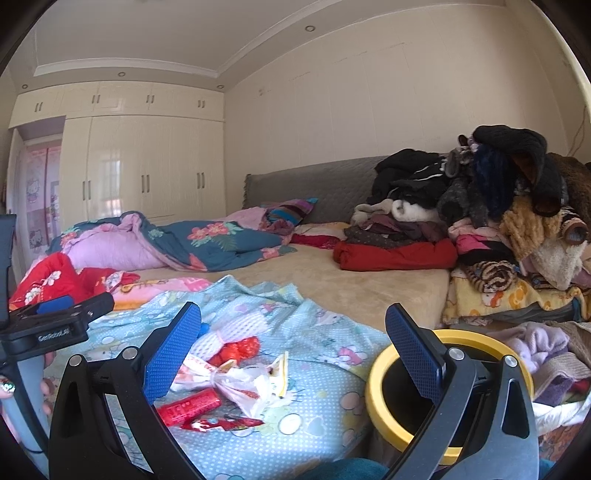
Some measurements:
### The spot at pixel <321, 283> vs the spot at pixel <381, 205>: is the first one farther from the camera?
No.

### Which is the far one, the spot at pixel <372, 75> or the spot at pixel <128, 195>?
The spot at pixel <128, 195>.

### How far away from the viewer does the spot at pixel <466, 148> sit?
72 cm.

### How far are the spot at pixel <128, 195> and the spot at pixel <137, 202> from each other?
15 cm.

### Please report the distance between the lens and the spot at pixel <412, 218>.
90 cm.

### please estimate depth for the spot at pixel <137, 202>
224 cm.

